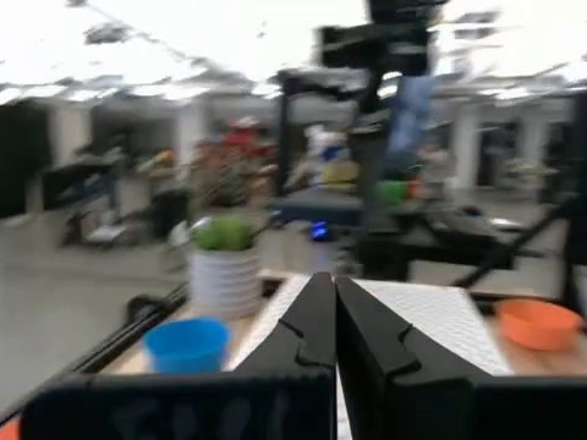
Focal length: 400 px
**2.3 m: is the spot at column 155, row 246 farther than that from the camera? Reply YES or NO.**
YES.

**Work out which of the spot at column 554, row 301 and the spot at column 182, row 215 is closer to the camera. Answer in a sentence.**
The spot at column 554, row 301 is nearer.

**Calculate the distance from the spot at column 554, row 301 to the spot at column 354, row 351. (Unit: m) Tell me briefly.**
Somewhere around 0.85 m.

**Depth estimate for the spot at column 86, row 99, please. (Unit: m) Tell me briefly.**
4.07 m, roughly.

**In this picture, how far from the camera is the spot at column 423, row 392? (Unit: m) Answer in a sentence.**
It's roughly 0.05 m from the lens.

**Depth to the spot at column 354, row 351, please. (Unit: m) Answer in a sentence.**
The spot at column 354, row 351 sits about 0.08 m away.

